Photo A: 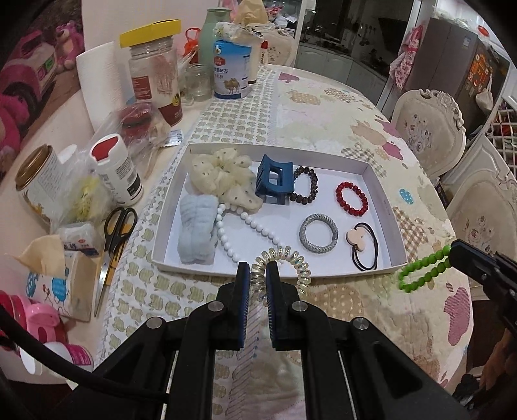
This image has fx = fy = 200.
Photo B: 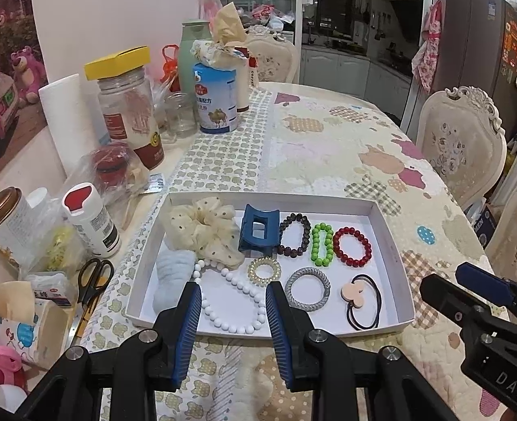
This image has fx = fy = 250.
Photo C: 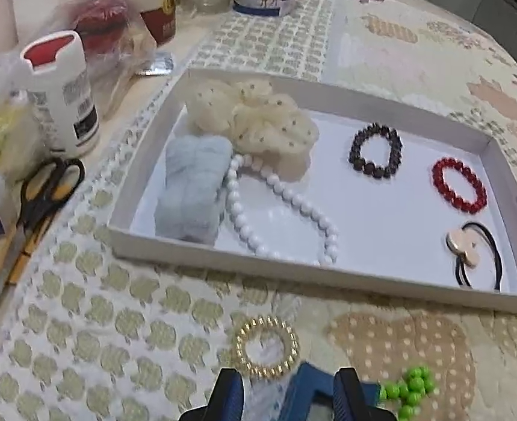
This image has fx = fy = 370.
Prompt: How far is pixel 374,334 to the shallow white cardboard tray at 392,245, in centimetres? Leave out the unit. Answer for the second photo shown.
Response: 12.9

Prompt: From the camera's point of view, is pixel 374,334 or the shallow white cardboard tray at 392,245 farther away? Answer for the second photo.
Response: shallow white cardboard tray at 392,245

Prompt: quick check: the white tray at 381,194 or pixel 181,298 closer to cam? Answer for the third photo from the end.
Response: pixel 181,298

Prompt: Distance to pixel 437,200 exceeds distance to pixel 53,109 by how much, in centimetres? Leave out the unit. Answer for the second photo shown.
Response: 15.9

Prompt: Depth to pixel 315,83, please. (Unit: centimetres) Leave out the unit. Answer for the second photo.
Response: 299.7

